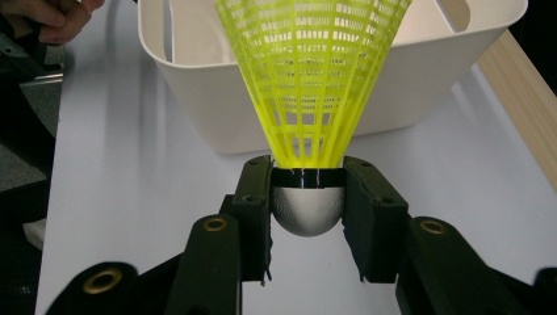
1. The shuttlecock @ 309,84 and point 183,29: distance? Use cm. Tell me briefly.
About 24.7 cm, straight-line.
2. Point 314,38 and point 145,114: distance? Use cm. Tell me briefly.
About 29.9 cm, straight-line.
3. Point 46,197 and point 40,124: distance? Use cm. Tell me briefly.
About 11.7 cm, straight-line.
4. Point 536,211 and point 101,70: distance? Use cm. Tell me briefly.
About 50.3 cm, straight-line.
